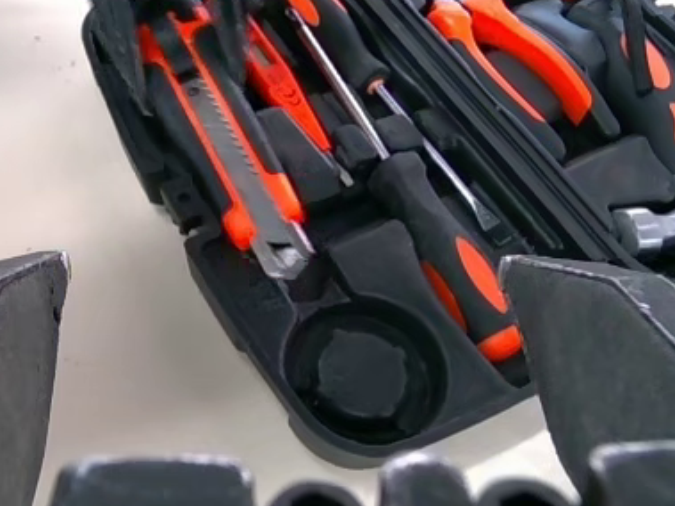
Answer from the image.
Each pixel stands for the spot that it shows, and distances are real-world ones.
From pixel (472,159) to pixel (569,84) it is 6.8 centimetres.
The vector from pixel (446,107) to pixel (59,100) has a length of 17.5 centimetres.
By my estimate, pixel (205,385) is 24.8 centimetres from the camera.
